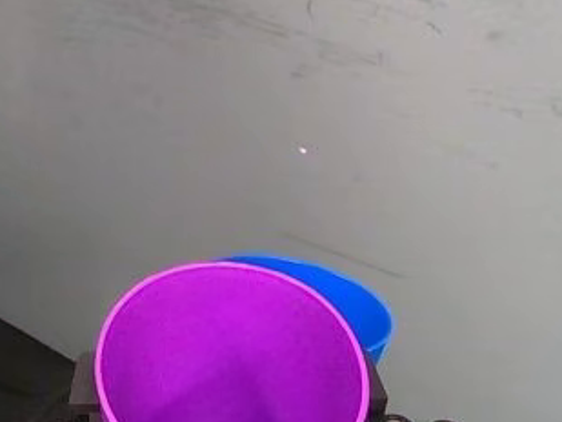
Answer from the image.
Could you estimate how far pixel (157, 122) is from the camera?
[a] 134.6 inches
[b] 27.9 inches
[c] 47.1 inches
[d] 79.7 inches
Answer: [b] 27.9 inches
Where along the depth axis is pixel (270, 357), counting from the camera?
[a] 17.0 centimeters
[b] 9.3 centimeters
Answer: [a] 17.0 centimeters
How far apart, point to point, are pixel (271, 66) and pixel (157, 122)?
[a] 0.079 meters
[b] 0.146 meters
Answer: [b] 0.146 meters
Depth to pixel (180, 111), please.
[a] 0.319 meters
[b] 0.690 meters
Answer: [b] 0.690 meters
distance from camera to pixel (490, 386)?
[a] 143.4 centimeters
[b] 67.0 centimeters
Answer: [b] 67.0 centimeters
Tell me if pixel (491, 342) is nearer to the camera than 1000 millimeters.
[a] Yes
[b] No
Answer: [a] Yes
